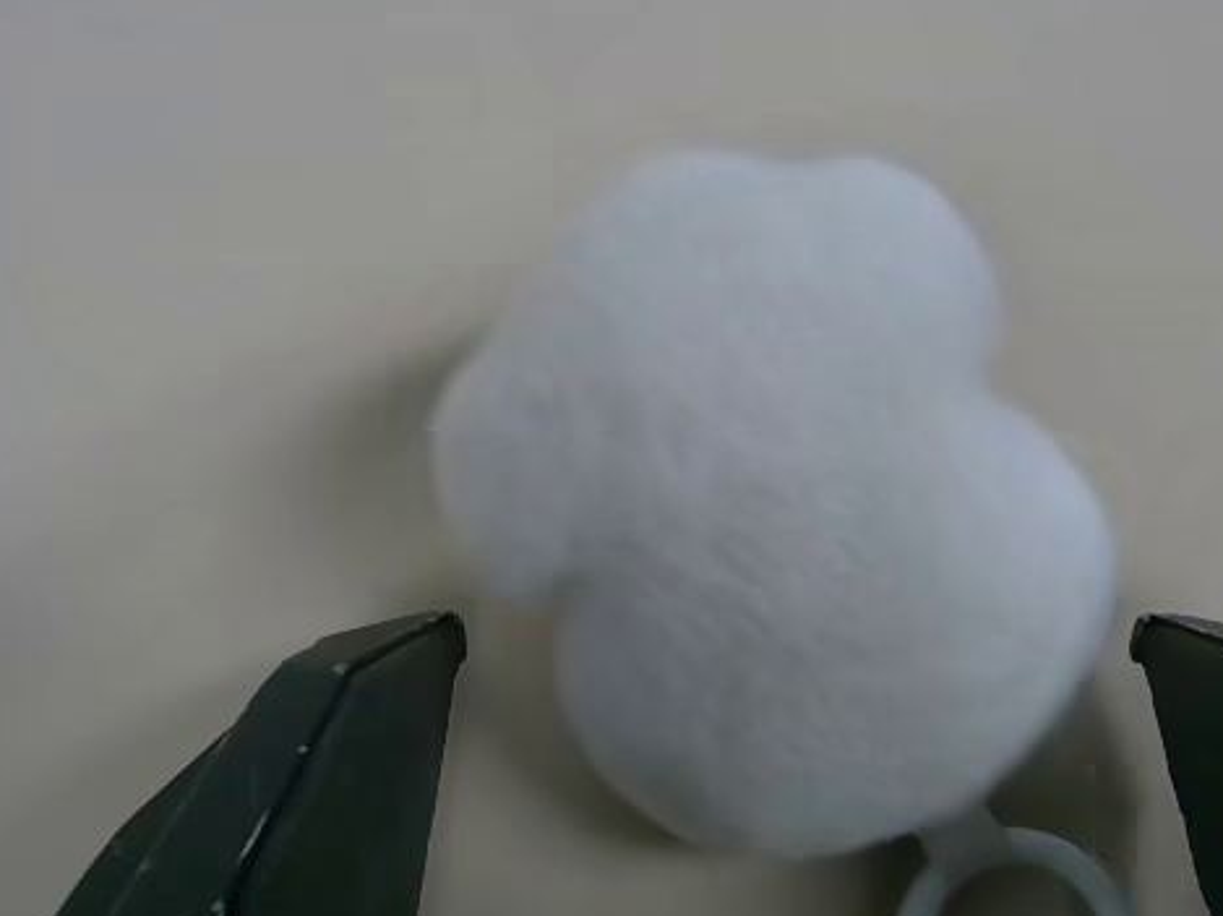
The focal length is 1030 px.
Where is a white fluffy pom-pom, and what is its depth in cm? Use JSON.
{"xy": [773, 489], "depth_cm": 7.9}
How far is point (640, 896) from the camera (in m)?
0.098
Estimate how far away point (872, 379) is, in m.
0.080
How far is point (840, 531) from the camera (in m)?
0.079
